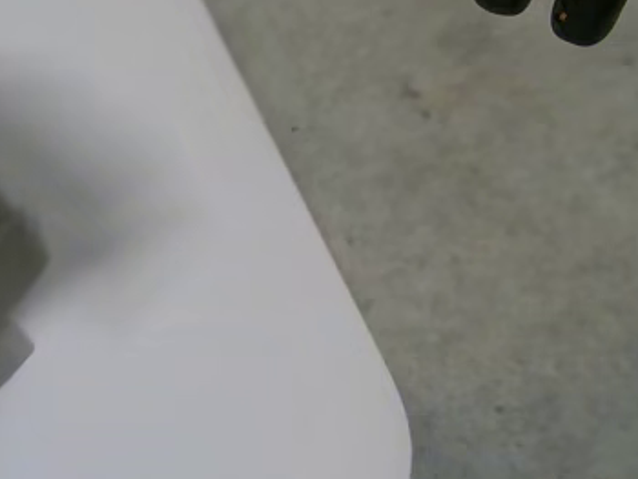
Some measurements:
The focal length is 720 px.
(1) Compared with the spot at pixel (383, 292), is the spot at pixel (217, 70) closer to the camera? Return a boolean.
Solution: True
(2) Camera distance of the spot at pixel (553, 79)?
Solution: It's about 49.8 centimeters away.
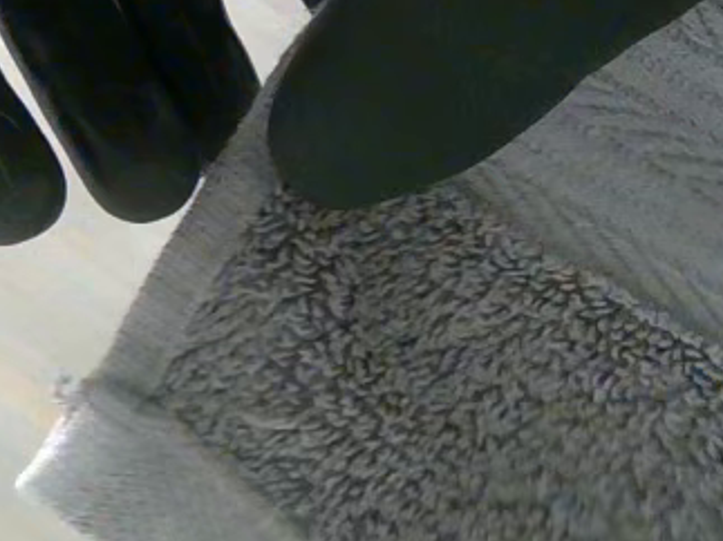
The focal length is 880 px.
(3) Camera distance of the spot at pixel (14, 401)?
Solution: It's about 52.5 centimeters away.
